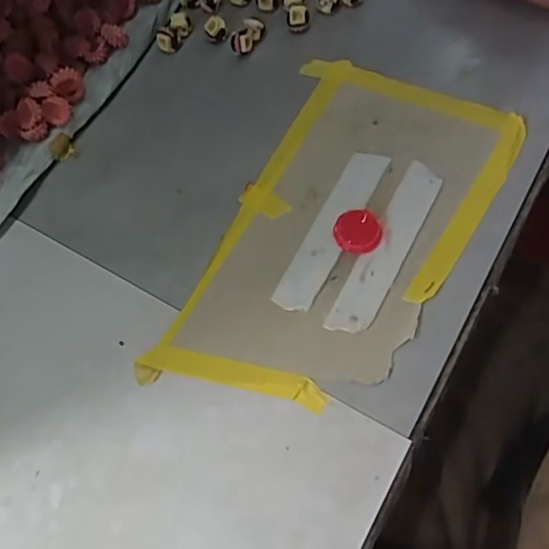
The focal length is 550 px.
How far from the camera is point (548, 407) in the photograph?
0.38 meters

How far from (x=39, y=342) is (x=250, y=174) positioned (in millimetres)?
170

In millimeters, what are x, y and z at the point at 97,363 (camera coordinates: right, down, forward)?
(-105, 53, 328)

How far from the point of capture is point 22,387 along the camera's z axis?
326 millimetres

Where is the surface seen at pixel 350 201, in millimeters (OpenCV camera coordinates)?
(47, -45, 342)

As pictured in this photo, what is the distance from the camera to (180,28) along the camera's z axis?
40.6 centimetres

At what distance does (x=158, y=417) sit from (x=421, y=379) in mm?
148

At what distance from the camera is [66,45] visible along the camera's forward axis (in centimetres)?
38.4

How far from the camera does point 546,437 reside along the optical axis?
368 mm

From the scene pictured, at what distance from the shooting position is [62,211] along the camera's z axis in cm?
37.2

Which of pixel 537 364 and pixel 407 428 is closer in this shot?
pixel 407 428

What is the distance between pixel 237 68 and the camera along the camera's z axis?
395mm

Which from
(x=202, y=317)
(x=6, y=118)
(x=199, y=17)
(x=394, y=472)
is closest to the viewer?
(x=394, y=472)

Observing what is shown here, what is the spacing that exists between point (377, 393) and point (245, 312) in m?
0.09

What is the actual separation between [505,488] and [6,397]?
12.71 inches

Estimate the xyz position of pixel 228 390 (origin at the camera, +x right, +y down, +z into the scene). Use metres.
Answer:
(-0.026, 0.066, 0.313)

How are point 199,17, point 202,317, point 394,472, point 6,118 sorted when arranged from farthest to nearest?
1. point 199,17
2. point 6,118
3. point 202,317
4. point 394,472

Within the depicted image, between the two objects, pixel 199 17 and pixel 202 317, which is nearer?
pixel 202 317

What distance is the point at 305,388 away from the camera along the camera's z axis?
0.31 meters

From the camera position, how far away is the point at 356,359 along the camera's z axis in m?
0.31

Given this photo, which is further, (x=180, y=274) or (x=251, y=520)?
(x=180, y=274)

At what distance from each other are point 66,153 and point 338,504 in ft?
0.95

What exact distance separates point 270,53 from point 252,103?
0.04m
